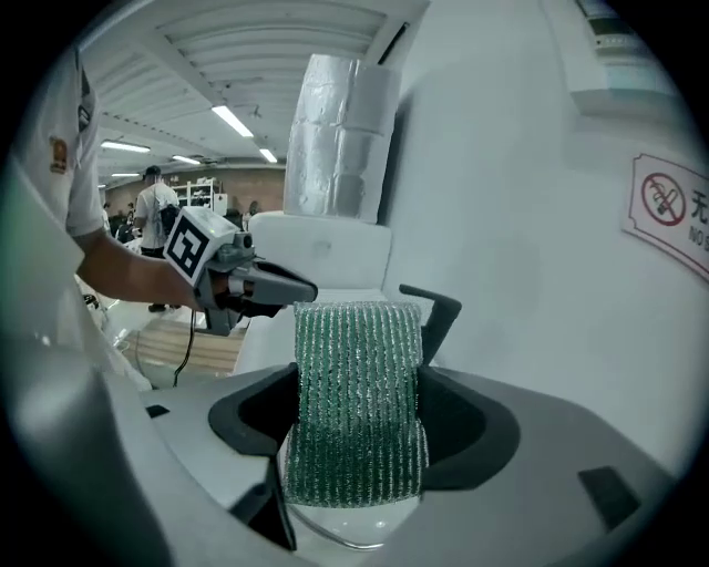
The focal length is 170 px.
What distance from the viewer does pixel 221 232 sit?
15.2 centimetres

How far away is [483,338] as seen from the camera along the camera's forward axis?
0.261 metres

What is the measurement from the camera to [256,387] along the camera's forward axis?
0.178 ft

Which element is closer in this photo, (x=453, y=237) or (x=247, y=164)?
(x=453, y=237)

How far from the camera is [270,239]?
1.684 feet

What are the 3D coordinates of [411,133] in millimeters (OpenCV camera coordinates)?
(206, -571, 486)

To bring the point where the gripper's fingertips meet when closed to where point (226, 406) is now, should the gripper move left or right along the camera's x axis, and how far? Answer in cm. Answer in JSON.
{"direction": "left", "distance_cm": 3.4}

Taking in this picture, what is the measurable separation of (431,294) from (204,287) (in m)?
0.301

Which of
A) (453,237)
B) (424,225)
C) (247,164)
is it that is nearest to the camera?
(453,237)

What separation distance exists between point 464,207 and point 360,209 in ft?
1.243

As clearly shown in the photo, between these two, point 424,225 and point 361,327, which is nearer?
point 361,327

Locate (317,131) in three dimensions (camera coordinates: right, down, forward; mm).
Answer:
(-136, -528, 448)

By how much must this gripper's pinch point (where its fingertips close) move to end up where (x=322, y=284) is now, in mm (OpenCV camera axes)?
(-119, -55, 504)

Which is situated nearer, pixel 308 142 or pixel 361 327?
pixel 361 327

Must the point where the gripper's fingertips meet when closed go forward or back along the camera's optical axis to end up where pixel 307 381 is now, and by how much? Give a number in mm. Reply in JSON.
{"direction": "back", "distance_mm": 28}

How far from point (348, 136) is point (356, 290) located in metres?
0.559

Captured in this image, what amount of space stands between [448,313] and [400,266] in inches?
13.50

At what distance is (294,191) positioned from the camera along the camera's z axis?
0.524 m

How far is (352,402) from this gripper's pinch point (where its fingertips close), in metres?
0.031

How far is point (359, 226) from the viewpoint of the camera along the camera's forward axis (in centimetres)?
57.7

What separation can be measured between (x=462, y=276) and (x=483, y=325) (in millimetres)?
112

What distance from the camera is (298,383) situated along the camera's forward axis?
7.8 centimetres

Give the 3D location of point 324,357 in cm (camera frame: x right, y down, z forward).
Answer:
(-1.8, 3.9, 8.4)

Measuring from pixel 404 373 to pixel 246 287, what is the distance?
185 mm

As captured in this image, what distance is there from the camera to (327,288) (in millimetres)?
619

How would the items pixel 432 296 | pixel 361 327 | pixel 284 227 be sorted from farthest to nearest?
1. pixel 284 227
2. pixel 432 296
3. pixel 361 327

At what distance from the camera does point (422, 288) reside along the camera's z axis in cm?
45.1
